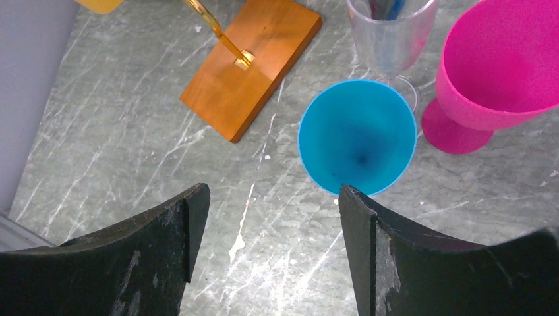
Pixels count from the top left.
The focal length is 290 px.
Input: If the gripper shifted slightly right, as seen from its camera, would its distance to the blue cup at (358, 128) become larger or smaller?
[A] larger
[B] smaller
Output: [B] smaller
Input: Passing an item from the spot of the pink cup at (498, 72) to the spot of the blue cup at (358, 128), which image direction does it move: left or right?
[A] right
[B] left
Output: [B] left
Input: If the image is covered over from the bottom upward, is the pink cup at (498, 72) hidden before the blue cup at (358, 128)?
[A] no
[B] yes
Output: [A] no
